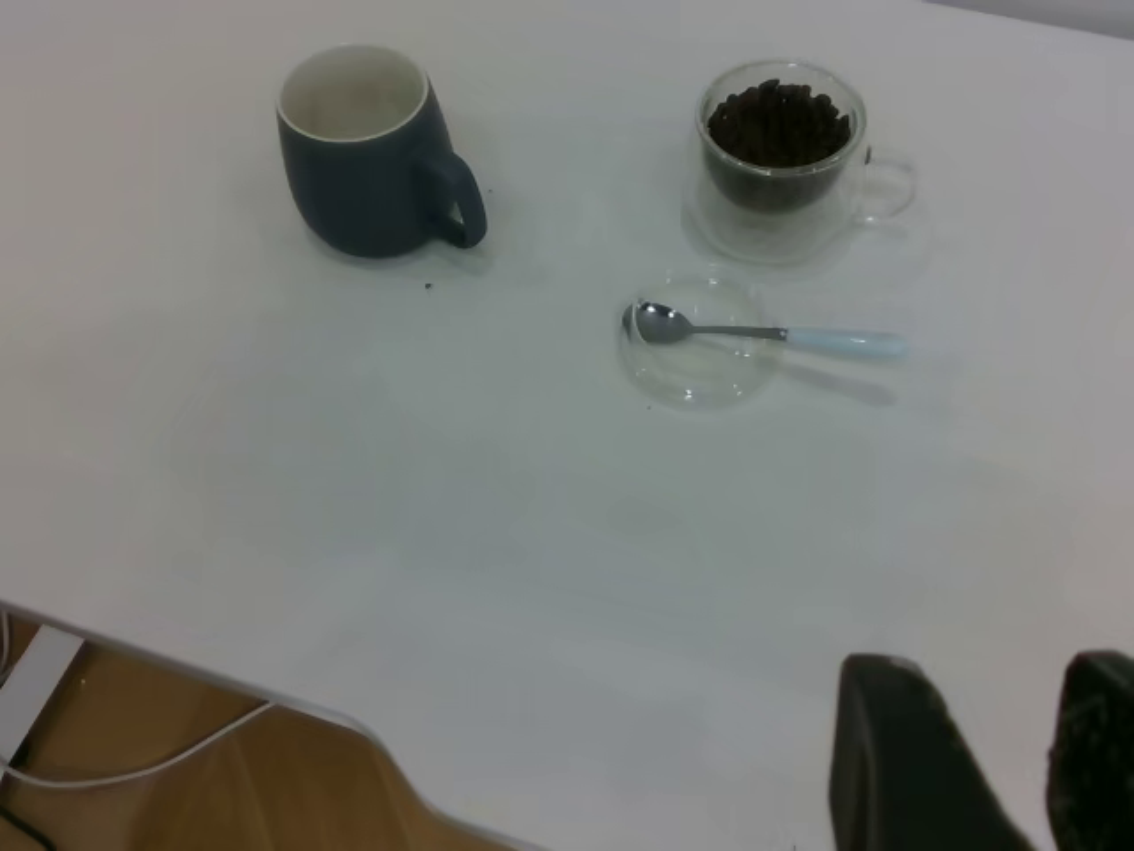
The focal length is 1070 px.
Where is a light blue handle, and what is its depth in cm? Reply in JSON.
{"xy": [863, 344], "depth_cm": 56.7}
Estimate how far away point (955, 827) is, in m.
0.087
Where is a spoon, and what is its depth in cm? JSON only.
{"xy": [663, 327], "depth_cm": 57.8}
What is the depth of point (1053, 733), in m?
0.459
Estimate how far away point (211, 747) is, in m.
1.334
